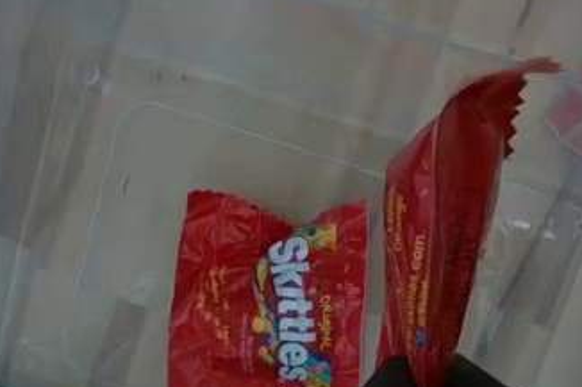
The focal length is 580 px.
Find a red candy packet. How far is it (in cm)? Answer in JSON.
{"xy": [265, 318], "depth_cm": 20.6}
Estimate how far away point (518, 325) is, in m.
0.22
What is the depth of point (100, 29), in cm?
21.0
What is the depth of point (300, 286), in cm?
20.0
